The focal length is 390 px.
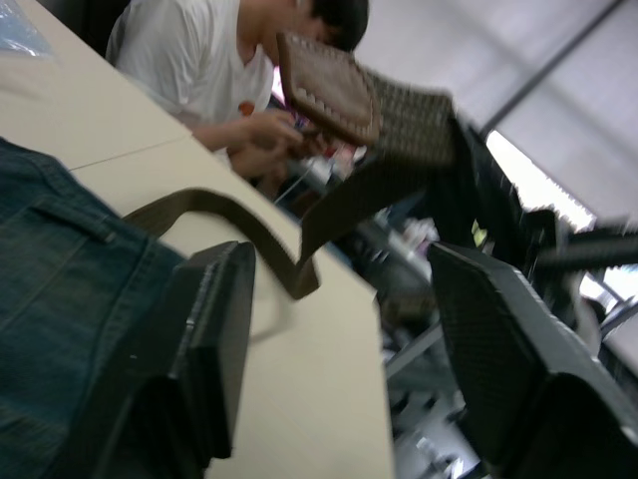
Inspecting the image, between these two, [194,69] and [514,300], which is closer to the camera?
[514,300]

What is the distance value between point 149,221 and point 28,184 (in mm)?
83

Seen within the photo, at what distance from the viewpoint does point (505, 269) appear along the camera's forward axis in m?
0.074

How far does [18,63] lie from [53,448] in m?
0.349

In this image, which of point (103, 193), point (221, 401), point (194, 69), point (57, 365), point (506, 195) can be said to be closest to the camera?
point (221, 401)

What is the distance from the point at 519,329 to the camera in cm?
6.1

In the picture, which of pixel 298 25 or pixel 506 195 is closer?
pixel 506 195

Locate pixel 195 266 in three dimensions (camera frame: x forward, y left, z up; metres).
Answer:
(0.074, 0.023, -0.005)

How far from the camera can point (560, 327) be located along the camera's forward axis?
0.063 metres

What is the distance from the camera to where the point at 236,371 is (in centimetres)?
7.3

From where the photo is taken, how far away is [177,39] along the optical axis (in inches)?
30.21

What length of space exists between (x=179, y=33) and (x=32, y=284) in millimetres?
716

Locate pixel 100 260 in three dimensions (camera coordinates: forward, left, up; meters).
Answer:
(0.246, 0.138, -0.014)

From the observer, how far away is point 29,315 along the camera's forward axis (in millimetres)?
192

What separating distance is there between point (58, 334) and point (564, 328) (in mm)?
219

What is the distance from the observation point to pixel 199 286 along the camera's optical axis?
0.067 metres

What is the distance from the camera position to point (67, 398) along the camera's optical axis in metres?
0.177

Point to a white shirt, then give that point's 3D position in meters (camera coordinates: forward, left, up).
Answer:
(194, 55), at (0.789, 0.250, 0.370)
